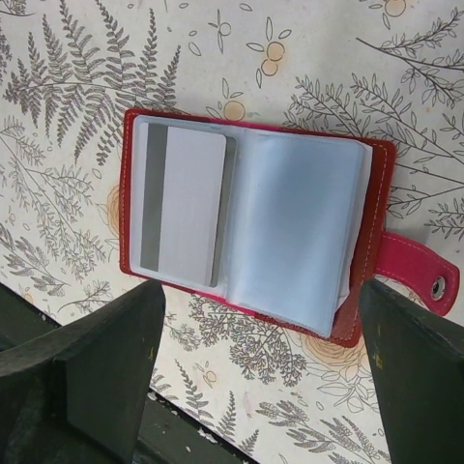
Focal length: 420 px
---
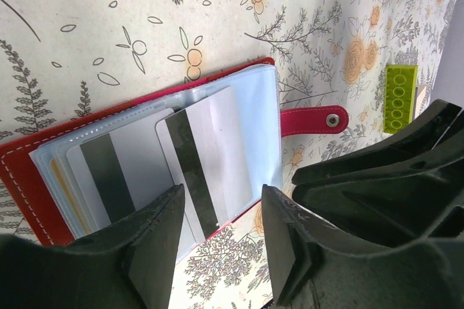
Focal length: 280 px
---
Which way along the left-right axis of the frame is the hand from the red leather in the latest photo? right
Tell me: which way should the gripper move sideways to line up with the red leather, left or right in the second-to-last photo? right
